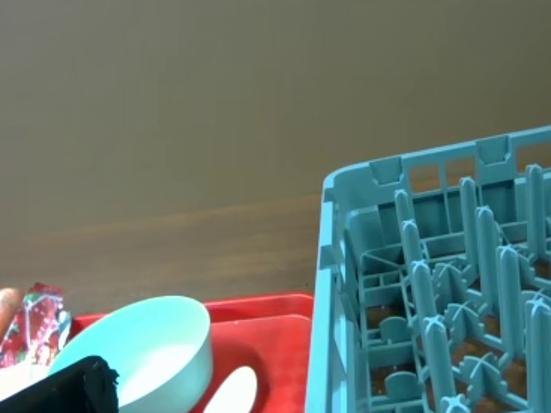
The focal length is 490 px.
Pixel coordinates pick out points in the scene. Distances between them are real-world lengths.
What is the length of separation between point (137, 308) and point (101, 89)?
358 mm

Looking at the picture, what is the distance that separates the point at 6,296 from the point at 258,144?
32.0cm

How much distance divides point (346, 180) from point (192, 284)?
0.209 meters

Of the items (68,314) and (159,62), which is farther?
(159,62)

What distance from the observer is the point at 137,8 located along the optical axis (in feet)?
1.983

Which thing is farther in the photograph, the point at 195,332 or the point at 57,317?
the point at 57,317

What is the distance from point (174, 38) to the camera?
1.999ft

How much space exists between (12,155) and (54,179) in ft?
0.215

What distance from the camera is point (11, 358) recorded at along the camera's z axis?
1.529 feet

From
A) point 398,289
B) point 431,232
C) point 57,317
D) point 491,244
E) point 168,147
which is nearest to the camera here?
point 491,244

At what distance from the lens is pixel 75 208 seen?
2.519ft

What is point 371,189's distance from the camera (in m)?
0.425

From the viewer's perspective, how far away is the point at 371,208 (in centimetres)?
43.1

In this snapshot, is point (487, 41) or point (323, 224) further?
point (487, 41)

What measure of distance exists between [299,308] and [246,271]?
0.113 metres

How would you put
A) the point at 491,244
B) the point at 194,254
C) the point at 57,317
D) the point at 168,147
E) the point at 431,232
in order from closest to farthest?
the point at 491,244
the point at 431,232
the point at 57,317
the point at 194,254
the point at 168,147

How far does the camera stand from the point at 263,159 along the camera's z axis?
0.653 metres

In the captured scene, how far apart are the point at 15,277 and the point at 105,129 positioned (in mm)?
220

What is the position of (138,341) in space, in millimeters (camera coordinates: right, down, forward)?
(-110, 111, 421)

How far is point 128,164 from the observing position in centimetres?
70.9

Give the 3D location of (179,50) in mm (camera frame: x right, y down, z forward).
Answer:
(-114, -191, 615)

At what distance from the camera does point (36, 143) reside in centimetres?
73.0

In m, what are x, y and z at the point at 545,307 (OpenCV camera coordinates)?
(0.131, 0.049, 0.220)
